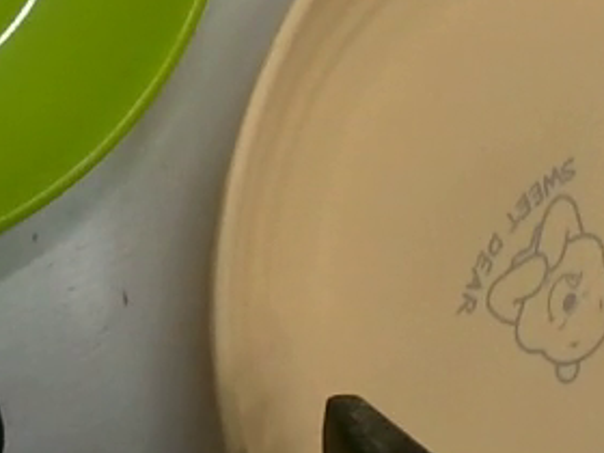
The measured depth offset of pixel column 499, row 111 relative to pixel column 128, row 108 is 60 millimeters.
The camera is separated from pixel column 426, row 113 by 191 millimeters.
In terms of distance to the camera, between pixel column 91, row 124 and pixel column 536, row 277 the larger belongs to pixel column 536, row 277.
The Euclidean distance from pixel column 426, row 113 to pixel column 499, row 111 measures 20 millimeters.
